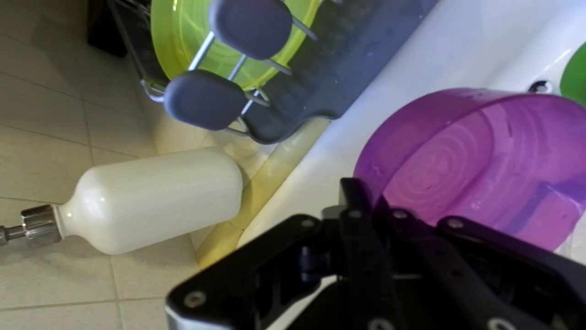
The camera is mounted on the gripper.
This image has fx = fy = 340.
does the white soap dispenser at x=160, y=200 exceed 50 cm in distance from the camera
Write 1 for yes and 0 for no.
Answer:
0
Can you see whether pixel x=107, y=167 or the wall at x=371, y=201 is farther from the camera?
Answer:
Pixel x=107, y=167.
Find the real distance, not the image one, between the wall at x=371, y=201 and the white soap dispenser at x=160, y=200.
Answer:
21.0 cm.
